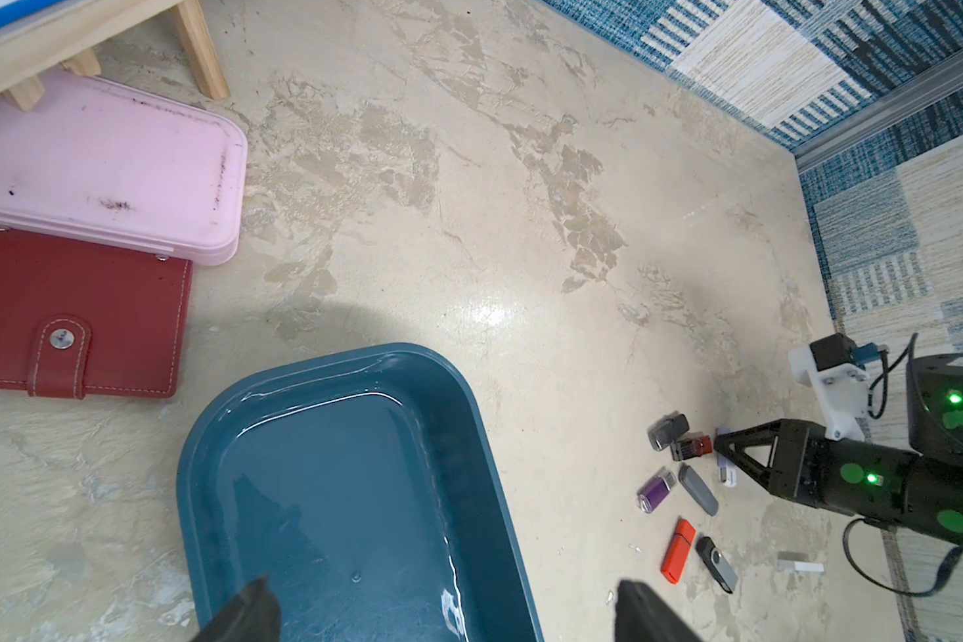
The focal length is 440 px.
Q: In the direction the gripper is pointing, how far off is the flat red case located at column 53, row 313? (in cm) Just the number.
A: 14.9
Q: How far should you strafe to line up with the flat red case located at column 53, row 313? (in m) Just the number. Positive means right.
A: -0.205
